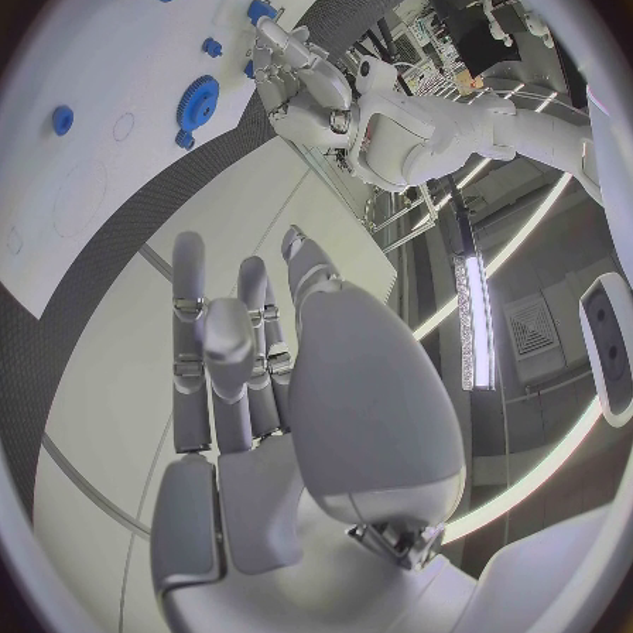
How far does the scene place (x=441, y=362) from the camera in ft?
6.803

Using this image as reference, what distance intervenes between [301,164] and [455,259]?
114.9 cm

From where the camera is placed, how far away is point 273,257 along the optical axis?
1.314 m

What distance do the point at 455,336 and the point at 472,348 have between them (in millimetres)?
1934

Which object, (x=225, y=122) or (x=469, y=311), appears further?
(x=469, y=311)

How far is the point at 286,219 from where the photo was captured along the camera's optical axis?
1286 mm

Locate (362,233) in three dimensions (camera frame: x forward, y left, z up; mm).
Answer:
(1566, -394, 569)

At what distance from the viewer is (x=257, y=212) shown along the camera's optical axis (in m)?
1.183

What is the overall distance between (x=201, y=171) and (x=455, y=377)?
101.29 inches

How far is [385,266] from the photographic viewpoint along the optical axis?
1.755 metres

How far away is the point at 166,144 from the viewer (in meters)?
0.157

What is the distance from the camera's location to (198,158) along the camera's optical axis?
268mm

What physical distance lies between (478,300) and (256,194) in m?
1.286

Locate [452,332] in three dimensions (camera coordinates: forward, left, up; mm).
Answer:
(2045, -1705, -161)

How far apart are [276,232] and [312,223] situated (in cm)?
28.6

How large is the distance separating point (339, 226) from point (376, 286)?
60.3 cm

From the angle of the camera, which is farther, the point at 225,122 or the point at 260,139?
the point at 260,139

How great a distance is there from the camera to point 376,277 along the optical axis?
1.761m

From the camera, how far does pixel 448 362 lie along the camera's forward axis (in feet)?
6.551

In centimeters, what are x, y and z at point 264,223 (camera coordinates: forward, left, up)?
(122.9, 35.2, 50.7)
